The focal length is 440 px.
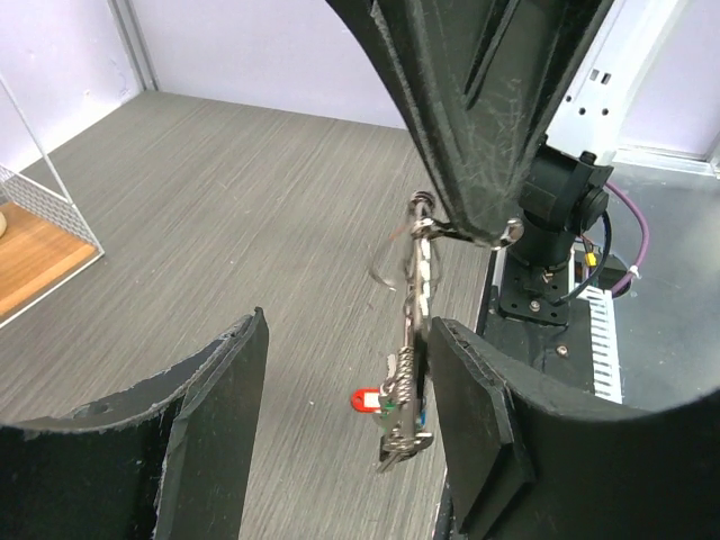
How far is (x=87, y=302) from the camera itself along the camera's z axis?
0.481 metres

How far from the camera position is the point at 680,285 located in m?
0.490

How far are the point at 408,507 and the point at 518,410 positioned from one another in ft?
0.990

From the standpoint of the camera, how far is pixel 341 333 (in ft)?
1.475

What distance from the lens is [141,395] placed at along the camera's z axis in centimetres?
8.1

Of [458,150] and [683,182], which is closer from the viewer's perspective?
[458,150]

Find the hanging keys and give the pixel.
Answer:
(404, 411)

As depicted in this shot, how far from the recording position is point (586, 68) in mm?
364

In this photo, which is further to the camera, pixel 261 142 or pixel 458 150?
pixel 261 142

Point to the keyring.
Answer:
(417, 282)

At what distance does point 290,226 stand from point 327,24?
355 millimetres

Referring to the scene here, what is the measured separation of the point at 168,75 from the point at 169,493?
0.954 meters

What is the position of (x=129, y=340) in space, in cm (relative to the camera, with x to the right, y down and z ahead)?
(-23.5, 6.9, 44.5)

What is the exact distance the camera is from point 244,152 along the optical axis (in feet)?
2.274

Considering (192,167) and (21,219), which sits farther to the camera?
(192,167)

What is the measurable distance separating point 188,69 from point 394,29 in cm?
85.4

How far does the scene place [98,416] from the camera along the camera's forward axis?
0.234 ft

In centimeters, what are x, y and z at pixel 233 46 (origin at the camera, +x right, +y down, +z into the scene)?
(-22.4, -39.6, 76.9)

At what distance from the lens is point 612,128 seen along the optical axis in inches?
14.68

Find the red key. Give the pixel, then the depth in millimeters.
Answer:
(367, 398), 397 millimeters
